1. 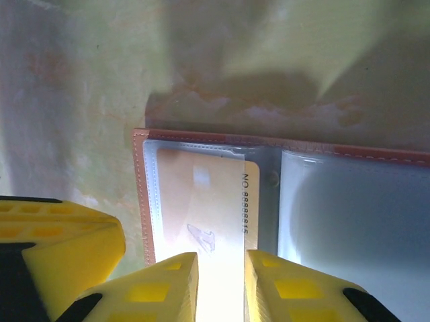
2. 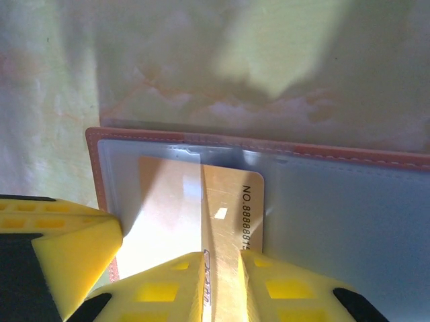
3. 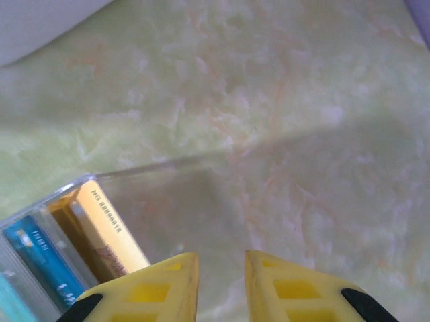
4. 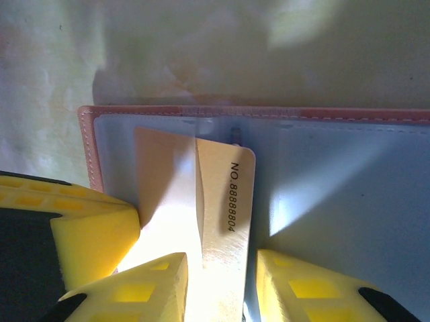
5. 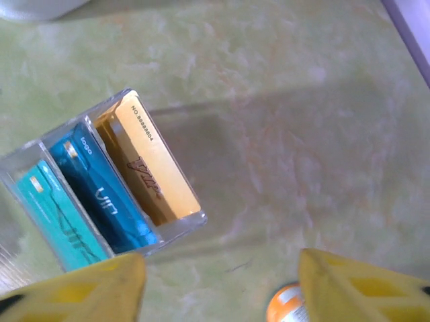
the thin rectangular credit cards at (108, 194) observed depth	17.9 centimeters
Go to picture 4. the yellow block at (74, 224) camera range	8.5 centimeters
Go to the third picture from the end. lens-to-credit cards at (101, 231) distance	13.8 centimeters
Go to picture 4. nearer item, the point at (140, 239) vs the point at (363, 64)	The point at (363, 64)
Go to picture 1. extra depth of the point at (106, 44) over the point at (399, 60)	7.2 centimeters
